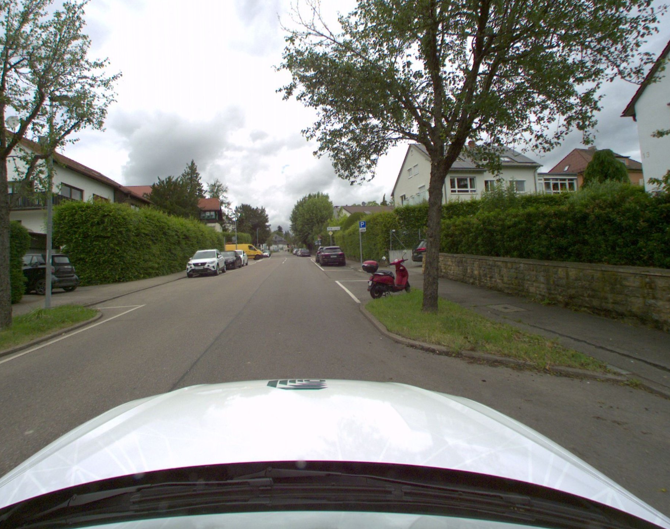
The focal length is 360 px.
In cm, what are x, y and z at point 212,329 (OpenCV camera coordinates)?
(-236, 121, 658)

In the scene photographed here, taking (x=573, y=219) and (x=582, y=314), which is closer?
(x=582, y=314)

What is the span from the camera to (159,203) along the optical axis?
167 feet

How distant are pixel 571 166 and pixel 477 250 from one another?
50.1 m

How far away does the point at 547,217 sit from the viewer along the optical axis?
28.4 feet

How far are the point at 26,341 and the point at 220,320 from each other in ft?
11.4

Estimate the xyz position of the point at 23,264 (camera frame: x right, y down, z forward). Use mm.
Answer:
(-10131, 21, 10424)

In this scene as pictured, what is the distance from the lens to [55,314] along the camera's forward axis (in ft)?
25.1

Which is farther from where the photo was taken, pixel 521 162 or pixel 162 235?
pixel 521 162

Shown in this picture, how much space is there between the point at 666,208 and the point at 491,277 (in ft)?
16.0

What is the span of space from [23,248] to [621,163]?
49369 millimetres

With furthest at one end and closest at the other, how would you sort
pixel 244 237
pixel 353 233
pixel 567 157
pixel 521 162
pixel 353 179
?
1. pixel 244 237
2. pixel 567 157
3. pixel 521 162
4. pixel 353 233
5. pixel 353 179

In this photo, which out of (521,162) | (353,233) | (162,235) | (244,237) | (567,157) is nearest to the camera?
(162,235)

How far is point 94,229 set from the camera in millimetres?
16397

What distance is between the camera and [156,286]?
50.0 feet

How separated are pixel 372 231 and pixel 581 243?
54.8ft

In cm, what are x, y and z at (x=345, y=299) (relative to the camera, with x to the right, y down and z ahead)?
(24, 98, 1056)

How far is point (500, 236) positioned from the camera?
1063 centimetres

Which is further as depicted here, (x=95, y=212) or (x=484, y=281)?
(x=95, y=212)

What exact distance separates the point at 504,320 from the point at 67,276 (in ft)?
48.7

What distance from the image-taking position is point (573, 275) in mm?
7799

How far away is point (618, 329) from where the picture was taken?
248 inches

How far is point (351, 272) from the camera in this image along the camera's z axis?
20.5 meters
